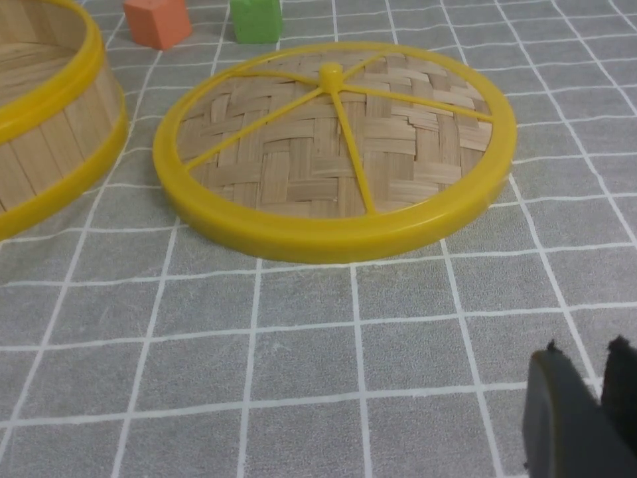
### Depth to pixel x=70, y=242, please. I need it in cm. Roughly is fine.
~34 cm

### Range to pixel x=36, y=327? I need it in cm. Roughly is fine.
~30 cm

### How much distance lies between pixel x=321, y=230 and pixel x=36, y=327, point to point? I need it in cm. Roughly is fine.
~15 cm

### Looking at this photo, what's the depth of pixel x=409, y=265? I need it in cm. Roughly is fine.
~31 cm

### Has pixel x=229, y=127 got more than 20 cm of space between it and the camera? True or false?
true

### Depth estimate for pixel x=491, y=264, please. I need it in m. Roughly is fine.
~0.30 m

